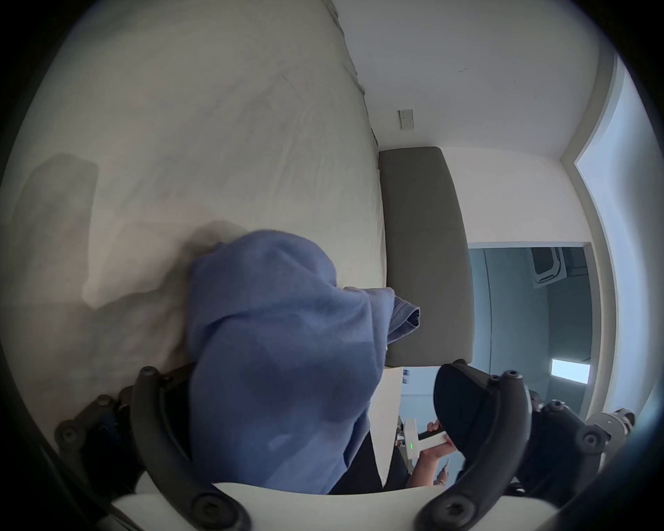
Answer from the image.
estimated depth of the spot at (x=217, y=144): 4.0 inches
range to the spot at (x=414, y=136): 47.8 inches
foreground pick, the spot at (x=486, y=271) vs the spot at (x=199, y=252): The spot at (x=199, y=252)
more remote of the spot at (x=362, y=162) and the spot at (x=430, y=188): The spot at (x=430, y=188)
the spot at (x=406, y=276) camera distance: 40.1 inches
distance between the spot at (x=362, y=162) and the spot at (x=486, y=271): 148.3 inches
